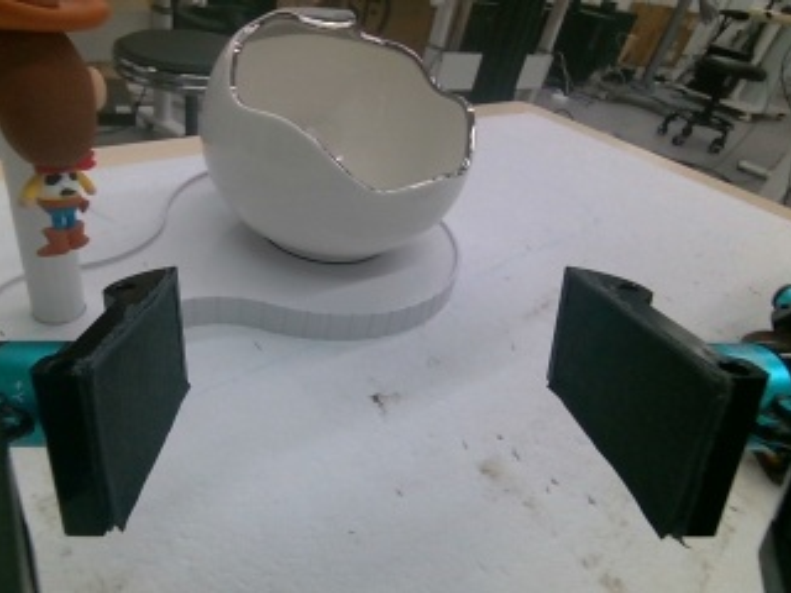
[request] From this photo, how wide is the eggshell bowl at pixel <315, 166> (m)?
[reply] 0.124
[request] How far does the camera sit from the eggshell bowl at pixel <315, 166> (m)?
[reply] 0.223
